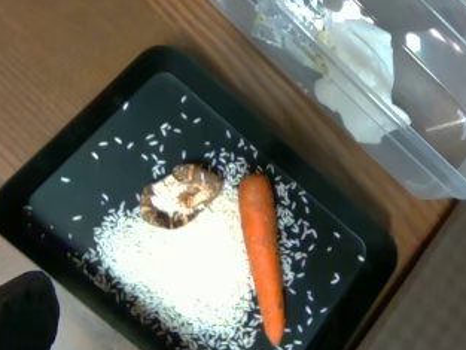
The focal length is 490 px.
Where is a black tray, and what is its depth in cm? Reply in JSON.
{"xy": [166, 87], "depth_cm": 41.7}
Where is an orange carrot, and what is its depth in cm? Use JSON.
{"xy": [258, 209], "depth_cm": 38.8}
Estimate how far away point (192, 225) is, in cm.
39.5
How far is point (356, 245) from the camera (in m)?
0.433
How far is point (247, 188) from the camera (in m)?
0.391
